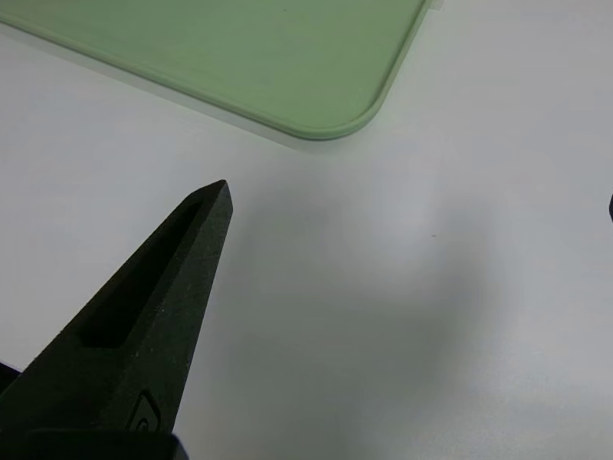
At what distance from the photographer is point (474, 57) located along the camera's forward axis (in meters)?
0.258

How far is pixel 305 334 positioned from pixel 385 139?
0.337 ft

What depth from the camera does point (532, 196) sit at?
0.229 meters

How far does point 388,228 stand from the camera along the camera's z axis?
230mm

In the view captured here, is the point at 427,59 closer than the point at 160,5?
Yes

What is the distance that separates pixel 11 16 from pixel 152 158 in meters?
0.118

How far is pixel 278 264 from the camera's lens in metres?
0.229

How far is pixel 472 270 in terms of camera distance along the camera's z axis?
0.220 metres

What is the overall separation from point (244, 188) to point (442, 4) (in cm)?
15.4

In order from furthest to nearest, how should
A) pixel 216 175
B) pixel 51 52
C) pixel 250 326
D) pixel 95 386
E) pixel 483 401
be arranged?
pixel 51 52 > pixel 216 175 > pixel 250 326 > pixel 483 401 > pixel 95 386

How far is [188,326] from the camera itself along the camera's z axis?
0.313 ft

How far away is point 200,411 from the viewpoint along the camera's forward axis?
0.696ft

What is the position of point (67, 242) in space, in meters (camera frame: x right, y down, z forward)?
(-0.107, 0.006, 0.242)

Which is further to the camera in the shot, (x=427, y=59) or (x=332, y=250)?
(x=427, y=59)

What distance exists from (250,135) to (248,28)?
0.212ft

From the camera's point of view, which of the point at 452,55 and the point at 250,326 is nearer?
the point at 250,326

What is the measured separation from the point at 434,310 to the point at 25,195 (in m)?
0.198

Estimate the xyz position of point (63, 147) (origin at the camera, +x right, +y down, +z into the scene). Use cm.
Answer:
(-11.7, -4.0, 25.9)

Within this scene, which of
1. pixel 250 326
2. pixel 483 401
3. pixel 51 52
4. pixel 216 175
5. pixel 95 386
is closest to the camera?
pixel 95 386

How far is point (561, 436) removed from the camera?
7.64 inches

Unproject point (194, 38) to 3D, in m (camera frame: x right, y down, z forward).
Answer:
(-0.059, -0.102, 0.273)

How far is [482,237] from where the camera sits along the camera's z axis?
22.5 centimetres

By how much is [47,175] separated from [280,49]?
0.427ft
